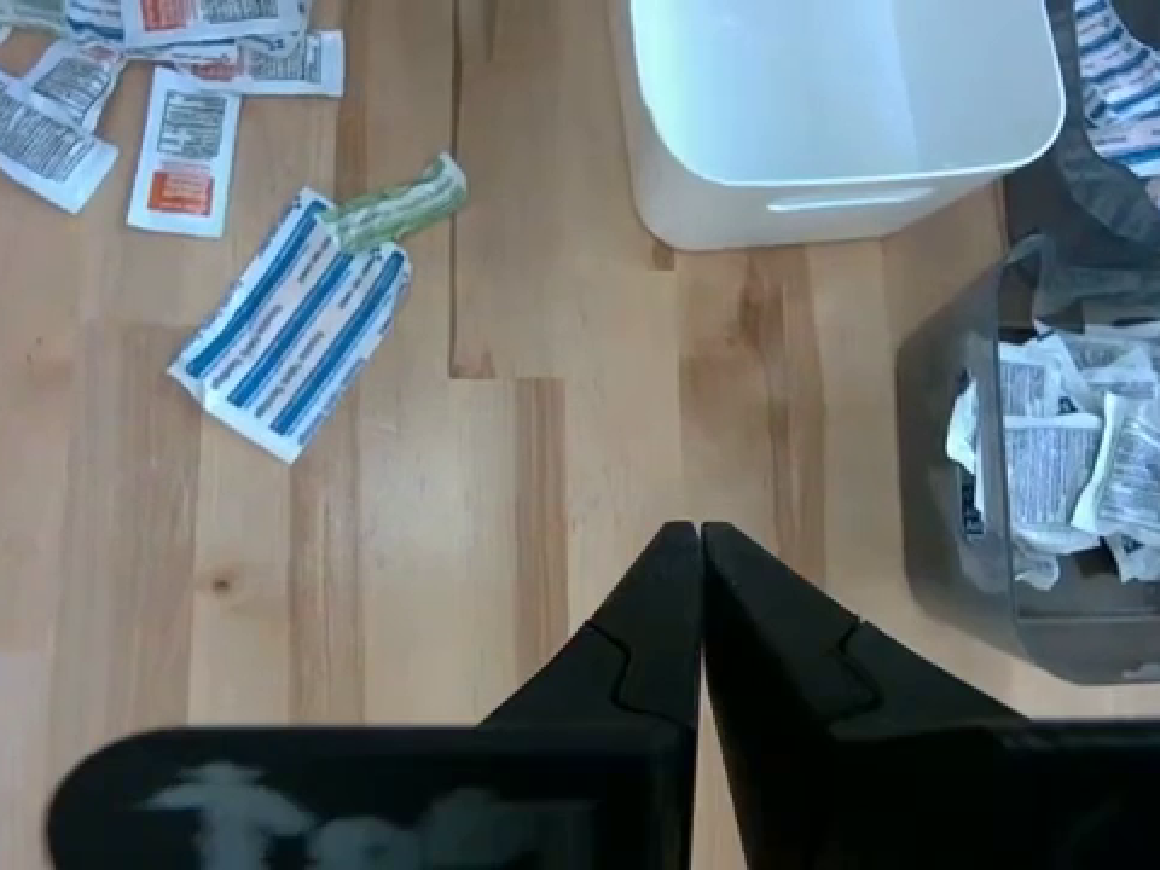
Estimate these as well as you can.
0.07 meters of clearance, enough for the white packet at (180, 194)?
1: No 2: Yes
2
What is the distance between the camera and the white packet at (180, 194)?
1: 0.158 meters 2: 0.087 meters 3: 0.290 meters
3
how long is the thing, the white packet at (180, 194)
1: 0.386 meters 2: 0.205 meters 3: 0.058 meters 4: 0.109 meters
3
